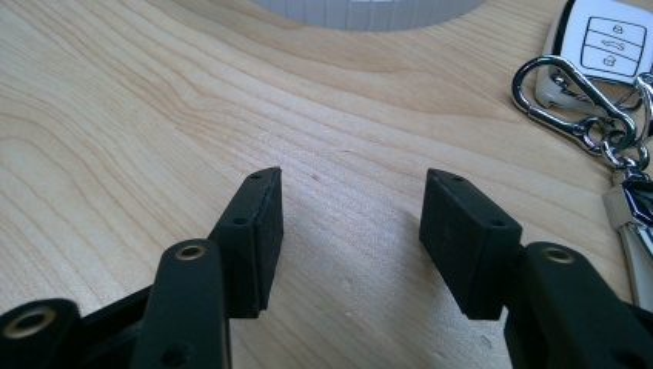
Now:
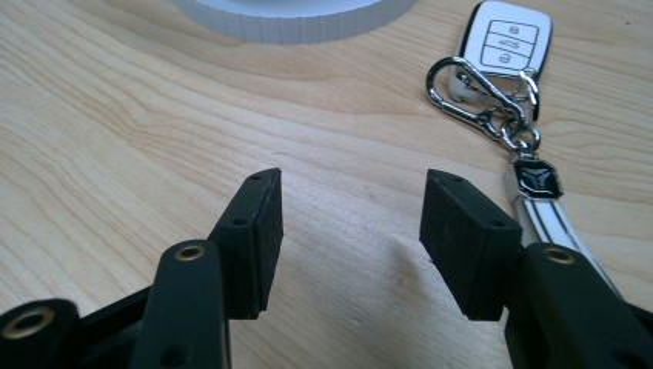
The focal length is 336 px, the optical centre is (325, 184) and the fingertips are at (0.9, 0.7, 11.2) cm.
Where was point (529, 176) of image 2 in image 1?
[643, 200]
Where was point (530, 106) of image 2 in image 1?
[647, 118]
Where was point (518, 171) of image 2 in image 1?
[630, 193]
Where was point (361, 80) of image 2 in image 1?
[434, 76]
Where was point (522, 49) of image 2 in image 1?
[629, 52]
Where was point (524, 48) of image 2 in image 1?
[631, 50]
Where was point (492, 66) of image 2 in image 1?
[594, 70]
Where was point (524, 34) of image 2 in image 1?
[630, 35]
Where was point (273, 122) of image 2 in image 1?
[338, 115]
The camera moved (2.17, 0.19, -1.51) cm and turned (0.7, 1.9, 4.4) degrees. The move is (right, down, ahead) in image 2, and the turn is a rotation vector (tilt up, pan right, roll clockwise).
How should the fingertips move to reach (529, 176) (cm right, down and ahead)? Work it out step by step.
Match in image 1: (643, 200)
Lens distortion: small
Corrected for the turn = (643, 200) rotated by (-0.7, -1.9, -4.4) degrees = (623, 180)
Shift in x = 623 - 529 = 94 px
Pixels from centre = 623 - 325 = 298 px
Depth = (focal length * move right - pixels from centre * move ahead) / shift = (336 * 2.17 - 298 * (-1.51)) / 94 = (729.12 - (-449.98)) / 94 = 1179.1 / 94 = 12.5 cm
Right of the camera = (x - centre x) * depth / focal length = (529 - 325) * 12.5 / 336 = 7.6 cm
Down from the camera = (y - centre y) * depth / focal length = (176 - 184) * 12.5 / 336 = -0.3 cm
Offset = (right, down, depth) - fingertips = (7.6, -0.3, 12.5) - (0.9, 0.7, 11.2) = (6.7, -1.0, 1.3) cm
Between the fingers? no
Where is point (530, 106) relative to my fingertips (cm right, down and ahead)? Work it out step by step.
Match in image 1: (647, 118)
Lens distortion: small
Corrected for the turn = (647, 118) rotated by (-0.7, -1.9, -4.4) degrees = (620, 101)
Shift in x = 620 - 530 = 90 px
Pixels from centre = 620 - 325 = 295 px
Depth = (focal length * move right - pixels from centre * move ahead) / shift = (336 * 2.17 - 295 * (-1.51)) / 90 = (729.12 - (-445.45)) / 90 = 1174.57 / 90 = 13.1 cm
Right of the camera = (x - centre x) * depth / focal length = (530 - 325) * 13.1 / 336 = 8.0 cm
Down from the camera = (y - centre y) * depth / focal length = (106 - 184) * 13.1 / 336 = -3.0 cm
Offset = (right, down, depth) - fingertips = (8.0, -3.0, 13.1) - (0.9, 0.7, 11.2) = (7.1, -3.7, 1.9) cm
Between the fingers? no
